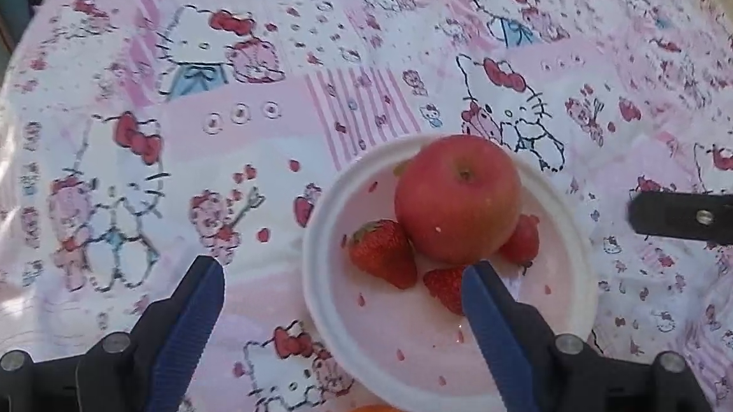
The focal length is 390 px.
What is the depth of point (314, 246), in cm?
23.0
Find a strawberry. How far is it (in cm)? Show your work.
Pixel: (379, 247)
Edges: (353, 234), (414, 263)
Size in pixels = √((414 - 353)² + (263 - 234)²) = 68 px
True size ≈ 4.2 cm
Distance = focal length · true size / size in pixels = 390 · 4.2 / 68 = 24.1 cm
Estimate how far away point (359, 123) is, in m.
0.300
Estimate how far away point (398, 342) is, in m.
0.219
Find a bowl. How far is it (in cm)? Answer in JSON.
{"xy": [414, 353], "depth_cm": 21.4}
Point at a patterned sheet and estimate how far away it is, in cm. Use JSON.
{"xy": [216, 51], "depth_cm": 32.5}
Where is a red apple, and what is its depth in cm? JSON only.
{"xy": [457, 192], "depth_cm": 21.1}
